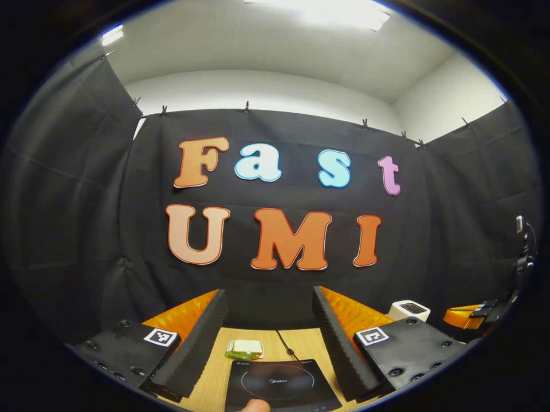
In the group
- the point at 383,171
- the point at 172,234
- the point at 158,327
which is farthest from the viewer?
the point at 383,171

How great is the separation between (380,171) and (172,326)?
3.818 feet

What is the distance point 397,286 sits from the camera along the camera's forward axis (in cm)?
83.3

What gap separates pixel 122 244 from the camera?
2.038 feet

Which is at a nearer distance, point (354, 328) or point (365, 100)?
point (354, 328)

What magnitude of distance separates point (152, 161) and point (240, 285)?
0.851 meters

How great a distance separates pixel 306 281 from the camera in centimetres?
77.6

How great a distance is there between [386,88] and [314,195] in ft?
8.251

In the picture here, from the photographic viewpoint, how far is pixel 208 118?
934mm

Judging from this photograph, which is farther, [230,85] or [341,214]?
[230,85]

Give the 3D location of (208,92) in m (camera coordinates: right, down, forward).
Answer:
(-0.772, -1.551, 1.698)

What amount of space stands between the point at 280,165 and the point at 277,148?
0.112m

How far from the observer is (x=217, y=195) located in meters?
0.804

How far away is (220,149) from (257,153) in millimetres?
192

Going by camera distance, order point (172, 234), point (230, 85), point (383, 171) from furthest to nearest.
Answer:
point (230, 85) > point (383, 171) > point (172, 234)

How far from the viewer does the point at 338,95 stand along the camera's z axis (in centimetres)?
185.8

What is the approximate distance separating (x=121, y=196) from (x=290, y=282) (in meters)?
0.947

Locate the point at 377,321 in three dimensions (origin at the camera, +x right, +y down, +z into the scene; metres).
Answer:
(0.062, 0.077, 0.074)

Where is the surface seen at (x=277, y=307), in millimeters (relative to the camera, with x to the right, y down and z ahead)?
(16, 551, 752)

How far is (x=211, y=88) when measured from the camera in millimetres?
1705

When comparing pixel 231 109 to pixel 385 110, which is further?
pixel 385 110

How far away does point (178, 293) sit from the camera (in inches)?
27.93

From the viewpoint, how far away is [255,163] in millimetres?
870
